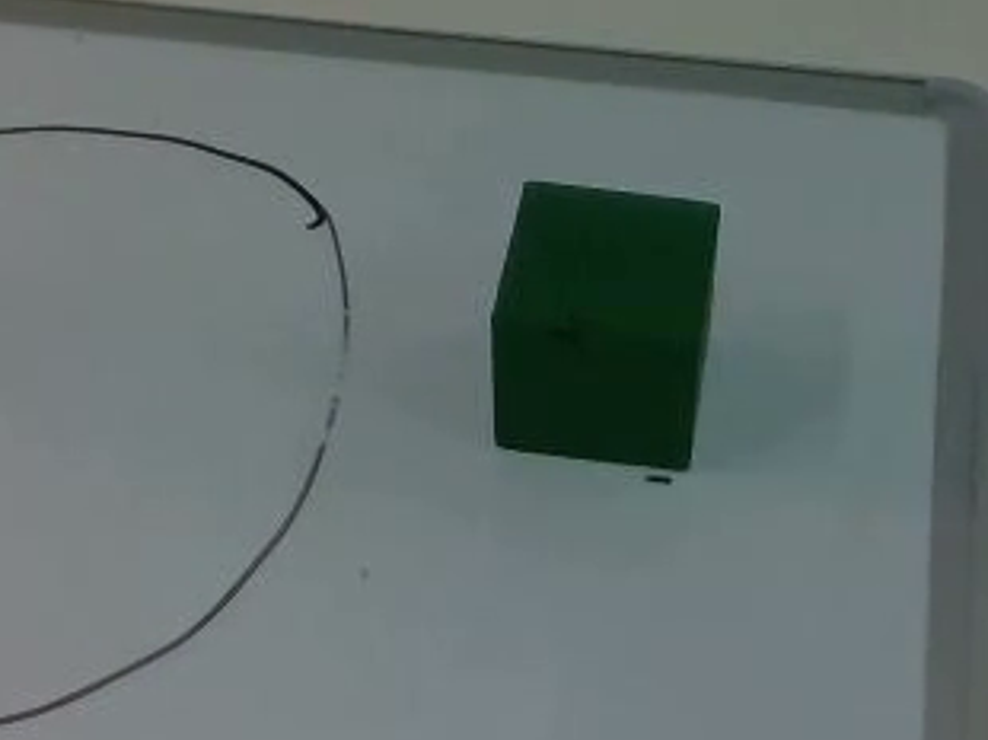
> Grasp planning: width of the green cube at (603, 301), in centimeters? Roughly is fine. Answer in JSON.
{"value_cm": 5}
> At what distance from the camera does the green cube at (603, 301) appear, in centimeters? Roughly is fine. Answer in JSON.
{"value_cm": 45}
